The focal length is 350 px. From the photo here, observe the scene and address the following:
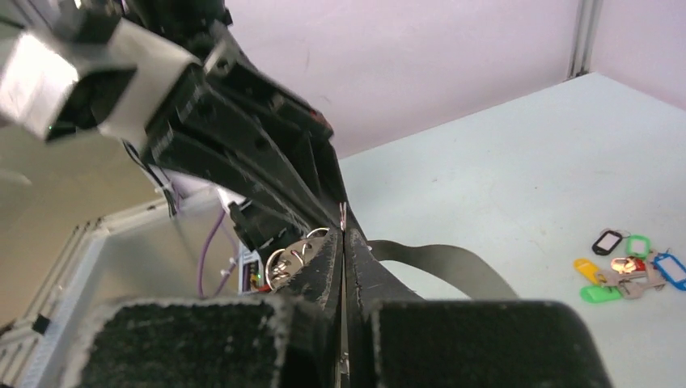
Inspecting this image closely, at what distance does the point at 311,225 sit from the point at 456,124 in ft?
2.161

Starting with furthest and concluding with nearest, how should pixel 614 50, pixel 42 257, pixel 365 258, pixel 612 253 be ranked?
pixel 42 257
pixel 614 50
pixel 612 253
pixel 365 258

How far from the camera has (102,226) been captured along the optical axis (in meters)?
0.844

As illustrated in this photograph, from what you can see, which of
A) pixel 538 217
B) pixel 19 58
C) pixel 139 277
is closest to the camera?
pixel 19 58

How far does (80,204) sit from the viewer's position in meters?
0.892

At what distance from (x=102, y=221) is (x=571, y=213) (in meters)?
1.015

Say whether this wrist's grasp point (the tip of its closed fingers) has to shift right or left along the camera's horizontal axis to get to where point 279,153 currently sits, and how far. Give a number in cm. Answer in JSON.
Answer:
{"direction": "left", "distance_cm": 3.5}

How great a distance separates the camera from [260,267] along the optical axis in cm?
60.1

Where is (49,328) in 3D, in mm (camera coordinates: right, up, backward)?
(-543, -244, -632)

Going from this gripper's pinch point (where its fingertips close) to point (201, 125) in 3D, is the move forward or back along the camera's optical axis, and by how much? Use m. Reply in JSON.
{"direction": "forward", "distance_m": 0.024}

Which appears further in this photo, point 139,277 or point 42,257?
point 42,257

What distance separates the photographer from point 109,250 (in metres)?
0.771

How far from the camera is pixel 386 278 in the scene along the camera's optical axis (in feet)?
0.295

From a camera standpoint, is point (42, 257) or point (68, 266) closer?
point (68, 266)

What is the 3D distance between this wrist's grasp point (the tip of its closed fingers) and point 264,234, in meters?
0.368

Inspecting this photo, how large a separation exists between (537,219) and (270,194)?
1.575 feet

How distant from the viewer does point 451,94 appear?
2.707ft

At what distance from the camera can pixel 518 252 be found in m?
0.500

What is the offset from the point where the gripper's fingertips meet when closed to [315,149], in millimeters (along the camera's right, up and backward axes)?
(-19, 48, -82)

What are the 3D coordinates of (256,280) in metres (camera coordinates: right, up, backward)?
(-0.151, -0.144, -0.586)

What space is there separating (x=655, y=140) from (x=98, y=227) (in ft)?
3.864

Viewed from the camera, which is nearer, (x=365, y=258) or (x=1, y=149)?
(x=365, y=258)

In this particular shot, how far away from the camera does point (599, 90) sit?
73.2cm

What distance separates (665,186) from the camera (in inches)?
20.38

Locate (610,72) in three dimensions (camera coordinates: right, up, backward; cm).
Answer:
(58.2, 27.1, -75.8)

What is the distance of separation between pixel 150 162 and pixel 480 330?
0.196 m

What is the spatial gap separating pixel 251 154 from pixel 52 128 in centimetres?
8.3
